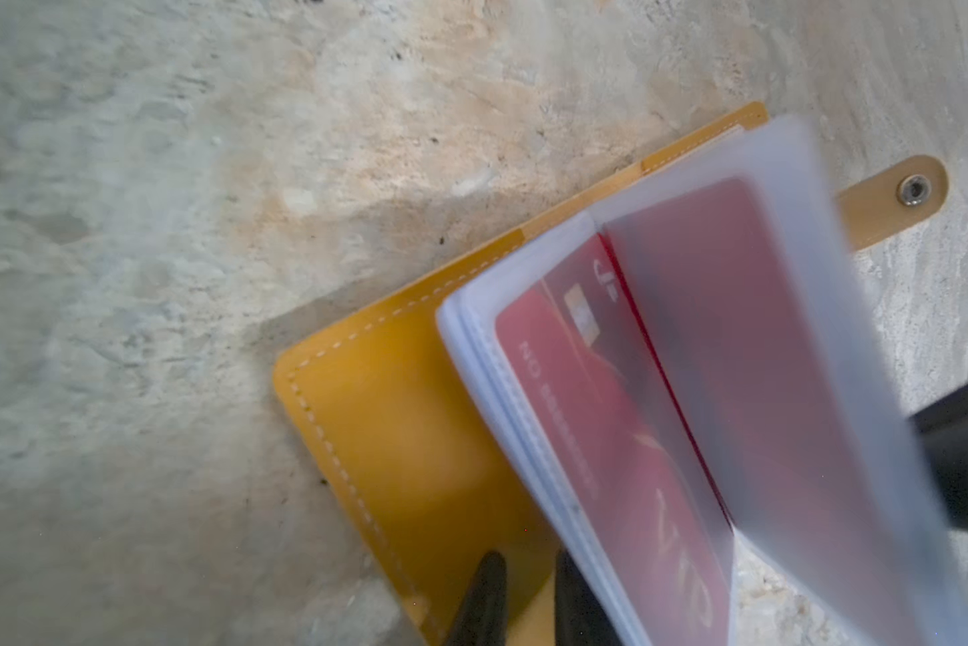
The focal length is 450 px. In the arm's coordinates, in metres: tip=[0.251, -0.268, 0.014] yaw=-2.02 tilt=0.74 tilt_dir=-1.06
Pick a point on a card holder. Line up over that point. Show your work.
Card holder: pixel (395, 417)
Where the gripper would land: (521, 574)
Offset right in the picture ≈ -0.026 m
Offset up in the picture ≈ 0.032 m
Picture right, in the arm's axes = (cos(yaw), sin(yaw)) = (cos(-2.02), sin(-2.02)) = (-0.434, -0.901)
Picture up, in the arm's axes = (-sin(yaw), cos(yaw)) = (0.901, -0.434)
Move = offset right × picture right + offset up × picture up = -0.026 × (-0.434, -0.901) + 0.032 × (0.901, -0.434) = (0.040, 0.010) m
Goal = tip + move = (0.251, -0.268) + (0.040, 0.010) = (0.291, -0.258) m
Length of the move = √(0.040² + 0.010²) = 0.041 m
Already lined up (within 0.02 m)? 0.041 ≥ 0.02, so no
